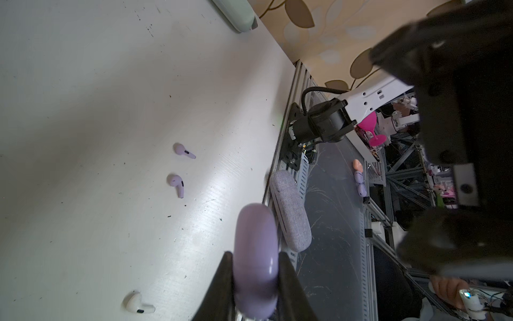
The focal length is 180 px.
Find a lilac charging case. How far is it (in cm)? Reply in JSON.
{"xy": [255, 251], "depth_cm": 7.6}
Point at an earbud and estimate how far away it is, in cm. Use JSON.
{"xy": [136, 306], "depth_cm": 20.3}
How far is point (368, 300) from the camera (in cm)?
56.7
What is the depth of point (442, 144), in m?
0.111
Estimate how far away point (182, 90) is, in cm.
31.2
